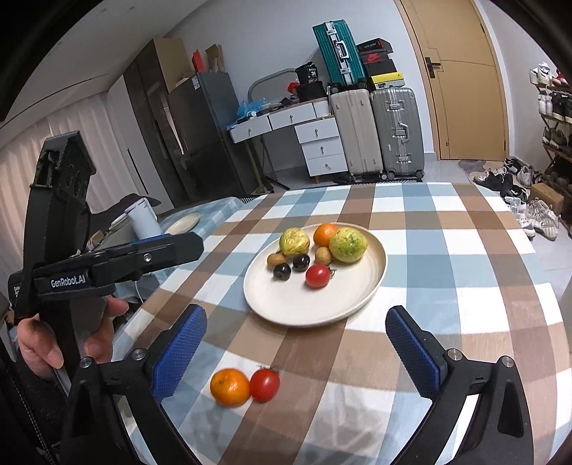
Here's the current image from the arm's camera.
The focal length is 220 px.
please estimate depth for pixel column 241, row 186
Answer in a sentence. The camera sees pixel column 241, row 186 at a depth of 214 cm.
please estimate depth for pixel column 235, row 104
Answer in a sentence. The camera sees pixel column 235, row 104 at a depth of 194 cm.
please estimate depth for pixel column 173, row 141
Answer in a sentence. The camera sees pixel column 173, row 141 at a depth of 209 cm.
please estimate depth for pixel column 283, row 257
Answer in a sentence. The camera sees pixel column 283, row 257 at a depth of 33 cm.
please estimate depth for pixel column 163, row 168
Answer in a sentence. The camera sees pixel column 163, row 168 at a depth of 241 cm.
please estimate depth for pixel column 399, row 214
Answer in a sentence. The camera sees pixel column 399, row 214 at a depth of 38 cm.
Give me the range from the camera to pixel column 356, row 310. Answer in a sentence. The range from the camera to pixel column 356, row 310 is 22 cm.
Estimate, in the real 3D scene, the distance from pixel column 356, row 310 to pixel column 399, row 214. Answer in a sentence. Measured in 3D, the distance from pixel column 356, row 310 to pixel column 399, row 214 is 24 cm.
